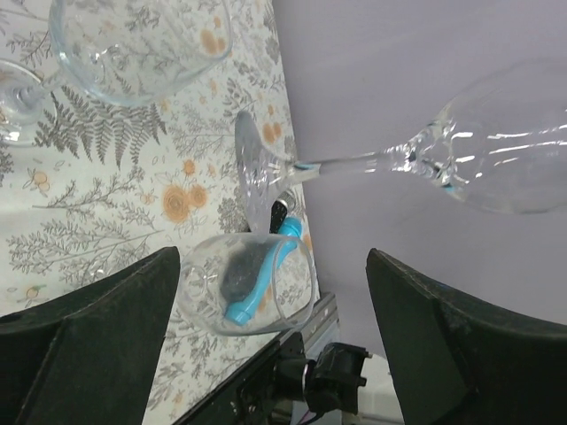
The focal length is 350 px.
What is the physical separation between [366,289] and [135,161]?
1.886ft

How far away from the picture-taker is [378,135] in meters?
0.704

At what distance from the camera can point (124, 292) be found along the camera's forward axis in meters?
0.097

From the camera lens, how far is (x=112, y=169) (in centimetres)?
34.6

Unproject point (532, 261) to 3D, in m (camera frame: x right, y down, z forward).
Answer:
(0.450, 0.081, 0.602)

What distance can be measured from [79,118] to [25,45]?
0.067 m

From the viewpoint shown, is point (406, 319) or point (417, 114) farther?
point (417, 114)

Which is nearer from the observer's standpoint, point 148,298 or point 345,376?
point 148,298

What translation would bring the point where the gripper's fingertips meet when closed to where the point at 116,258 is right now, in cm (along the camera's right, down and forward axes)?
(-15.4, 2.3, 18.6)

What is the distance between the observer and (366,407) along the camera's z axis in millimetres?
451

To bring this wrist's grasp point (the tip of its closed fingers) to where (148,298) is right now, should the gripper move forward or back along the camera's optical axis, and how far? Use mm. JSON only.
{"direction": "back", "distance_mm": 35}

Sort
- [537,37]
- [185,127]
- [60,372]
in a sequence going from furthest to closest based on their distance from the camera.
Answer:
[537,37] → [185,127] → [60,372]

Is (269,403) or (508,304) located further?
(508,304)

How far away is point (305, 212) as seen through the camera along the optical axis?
0.750 metres

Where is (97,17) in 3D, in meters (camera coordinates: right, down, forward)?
(-0.182, -0.201, 0.347)

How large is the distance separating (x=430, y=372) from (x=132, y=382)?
0.278ft

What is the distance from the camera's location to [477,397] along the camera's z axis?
70 mm

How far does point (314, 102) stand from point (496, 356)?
0.741 m

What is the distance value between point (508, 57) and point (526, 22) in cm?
5.7

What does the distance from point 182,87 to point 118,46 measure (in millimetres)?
89

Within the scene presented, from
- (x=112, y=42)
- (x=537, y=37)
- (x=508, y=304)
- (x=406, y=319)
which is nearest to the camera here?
(x=406, y=319)

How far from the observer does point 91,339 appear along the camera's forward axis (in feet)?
0.262

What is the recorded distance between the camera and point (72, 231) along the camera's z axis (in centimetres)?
30.3

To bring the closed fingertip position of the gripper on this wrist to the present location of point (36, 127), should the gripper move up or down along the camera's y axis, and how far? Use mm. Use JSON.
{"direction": "up", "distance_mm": 92}

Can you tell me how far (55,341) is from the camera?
2.62 inches

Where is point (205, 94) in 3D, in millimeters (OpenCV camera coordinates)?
(-101, -173, 493)

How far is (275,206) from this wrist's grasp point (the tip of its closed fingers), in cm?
41.2
